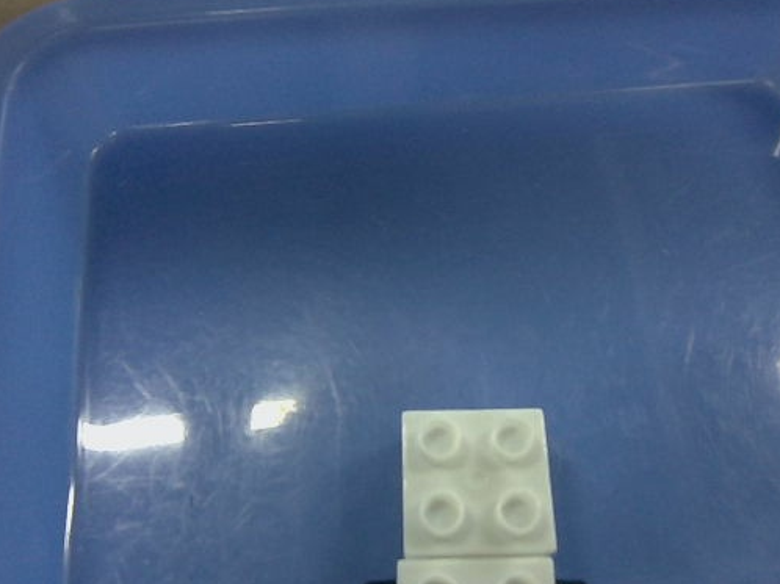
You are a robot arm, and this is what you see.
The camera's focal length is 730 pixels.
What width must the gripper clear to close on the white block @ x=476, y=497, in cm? Roughly 3.1 centimeters.
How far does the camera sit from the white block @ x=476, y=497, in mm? 153 millimeters or so.
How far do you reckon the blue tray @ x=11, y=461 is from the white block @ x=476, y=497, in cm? Around 10.1 centimeters.
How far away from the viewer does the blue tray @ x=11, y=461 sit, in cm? 15.8 centimeters from the camera.
